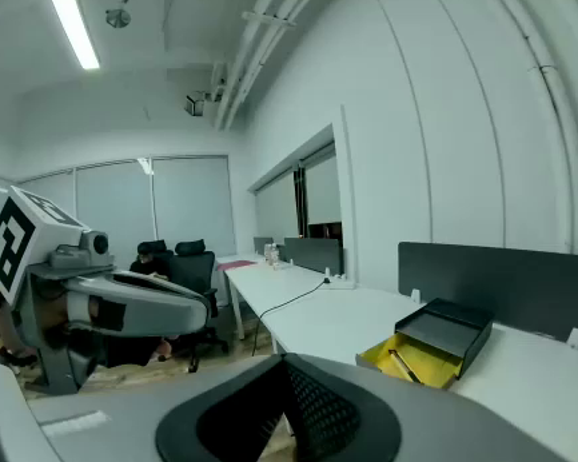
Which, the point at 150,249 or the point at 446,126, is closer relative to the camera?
the point at 446,126

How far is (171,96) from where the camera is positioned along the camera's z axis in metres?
2.673

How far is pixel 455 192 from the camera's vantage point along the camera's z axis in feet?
2.226

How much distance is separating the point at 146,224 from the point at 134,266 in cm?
68.5

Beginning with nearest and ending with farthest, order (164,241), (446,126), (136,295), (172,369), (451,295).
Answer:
(136,295) → (451,295) → (446,126) → (172,369) → (164,241)

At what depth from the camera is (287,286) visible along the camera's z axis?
117.5 centimetres

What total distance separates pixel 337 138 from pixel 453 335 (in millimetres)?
1224

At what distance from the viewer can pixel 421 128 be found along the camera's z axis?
781 millimetres

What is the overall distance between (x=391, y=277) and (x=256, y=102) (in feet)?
9.077

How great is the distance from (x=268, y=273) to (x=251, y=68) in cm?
208.1

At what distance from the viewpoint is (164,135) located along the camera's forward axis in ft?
8.722

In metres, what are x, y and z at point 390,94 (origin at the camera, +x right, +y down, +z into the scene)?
(0.513, -0.709, 0.888)

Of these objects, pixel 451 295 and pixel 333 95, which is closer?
pixel 451 295

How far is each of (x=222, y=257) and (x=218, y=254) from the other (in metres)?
0.074

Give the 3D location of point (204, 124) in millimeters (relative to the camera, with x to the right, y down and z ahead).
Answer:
(-1314, -1716, 2935)

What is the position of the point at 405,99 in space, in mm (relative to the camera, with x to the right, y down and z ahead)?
(551, -642, 822)

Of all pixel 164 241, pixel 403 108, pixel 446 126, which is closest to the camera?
pixel 446 126

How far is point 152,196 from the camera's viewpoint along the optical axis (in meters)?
2.596

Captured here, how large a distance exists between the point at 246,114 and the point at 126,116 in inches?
73.86

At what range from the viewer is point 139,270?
6.713 feet

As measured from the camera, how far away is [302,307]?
0.832 m

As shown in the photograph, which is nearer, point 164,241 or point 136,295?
point 136,295

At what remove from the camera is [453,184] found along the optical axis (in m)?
0.686
